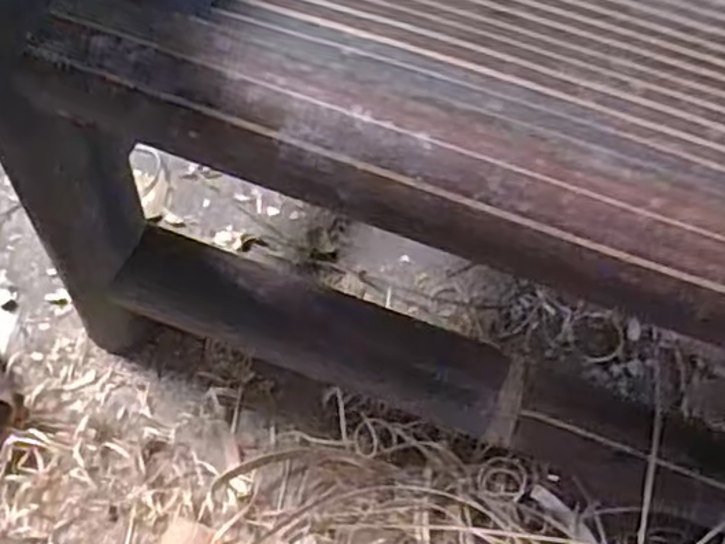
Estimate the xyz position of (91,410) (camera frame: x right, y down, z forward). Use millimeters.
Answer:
(-219, 111, 660)

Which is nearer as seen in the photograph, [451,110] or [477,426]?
[451,110]

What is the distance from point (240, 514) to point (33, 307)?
26.3cm

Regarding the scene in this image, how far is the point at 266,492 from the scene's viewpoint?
65.2 centimetres

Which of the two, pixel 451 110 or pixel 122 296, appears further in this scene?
pixel 122 296

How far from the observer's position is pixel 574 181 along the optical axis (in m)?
0.386

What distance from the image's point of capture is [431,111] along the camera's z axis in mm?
402

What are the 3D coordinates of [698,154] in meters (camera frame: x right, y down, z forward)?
(0.162, -0.056, 0.424)

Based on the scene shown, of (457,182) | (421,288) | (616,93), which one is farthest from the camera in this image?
(421,288)

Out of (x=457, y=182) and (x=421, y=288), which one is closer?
(x=457, y=182)

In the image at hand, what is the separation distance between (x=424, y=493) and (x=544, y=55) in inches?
12.73

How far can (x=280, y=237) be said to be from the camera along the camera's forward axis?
766 mm

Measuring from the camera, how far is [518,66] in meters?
0.448

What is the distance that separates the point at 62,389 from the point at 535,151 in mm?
454

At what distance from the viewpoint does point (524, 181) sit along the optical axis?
38.7 cm

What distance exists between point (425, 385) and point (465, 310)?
14.5cm

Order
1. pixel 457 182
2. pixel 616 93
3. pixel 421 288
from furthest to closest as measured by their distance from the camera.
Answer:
pixel 421 288 → pixel 616 93 → pixel 457 182

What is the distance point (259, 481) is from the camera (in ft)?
2.148

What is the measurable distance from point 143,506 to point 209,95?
35.7cm

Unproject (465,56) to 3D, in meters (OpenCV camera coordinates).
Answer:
(0.052, -0.109, 0.449)

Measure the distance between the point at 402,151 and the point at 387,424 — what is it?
0.956ft

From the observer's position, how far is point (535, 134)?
0.405 metres

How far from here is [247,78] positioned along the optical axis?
403 millimetres
